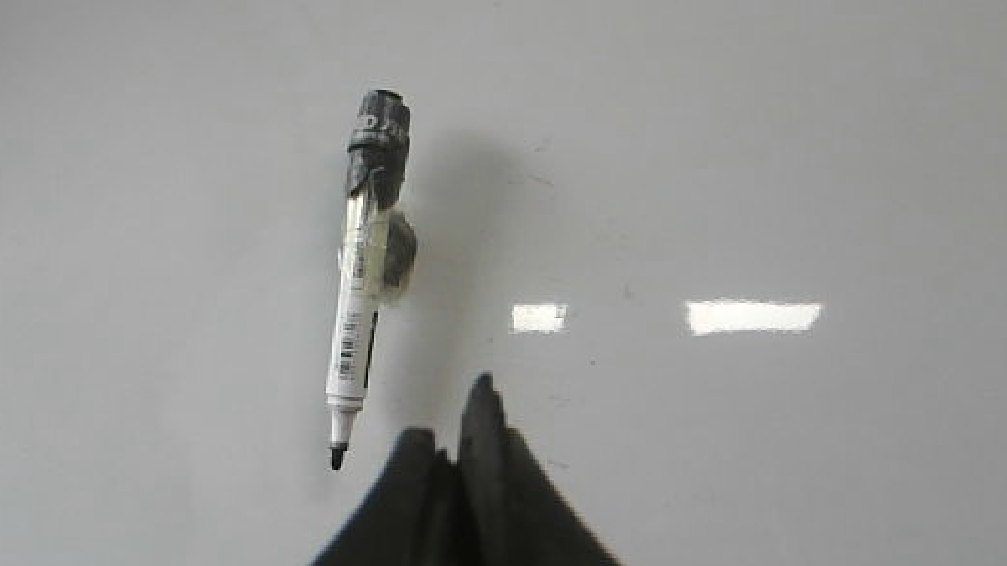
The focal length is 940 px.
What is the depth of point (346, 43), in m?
0.37
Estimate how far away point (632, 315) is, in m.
0.35
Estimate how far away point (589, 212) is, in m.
0.36
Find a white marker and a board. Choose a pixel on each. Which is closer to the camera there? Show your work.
White marker: pixel (363, 292), depth: about 32.4 cm
Board: pixel (808, 93), depth: about 36.9 cm
Compare the depths: 32.4 < 36.9
Answer: white marker
